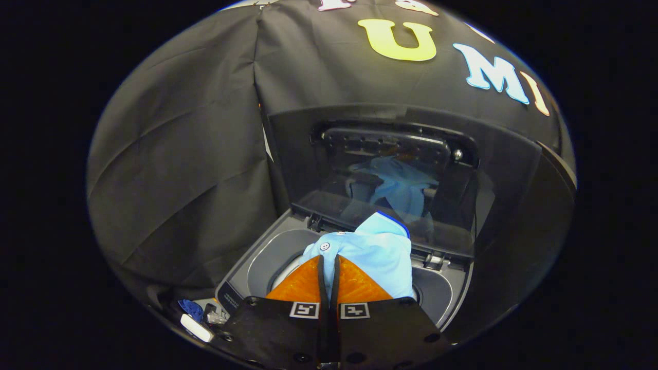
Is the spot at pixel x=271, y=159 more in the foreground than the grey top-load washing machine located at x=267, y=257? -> No
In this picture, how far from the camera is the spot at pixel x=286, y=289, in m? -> Roughly 0.085 m
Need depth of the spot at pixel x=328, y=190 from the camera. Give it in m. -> Roughly 0.284 m
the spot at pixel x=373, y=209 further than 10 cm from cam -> Yes
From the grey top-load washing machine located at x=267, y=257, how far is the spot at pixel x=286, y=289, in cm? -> Roughly 22.7 cm
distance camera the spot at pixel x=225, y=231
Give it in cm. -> Roughly 60.2 cm
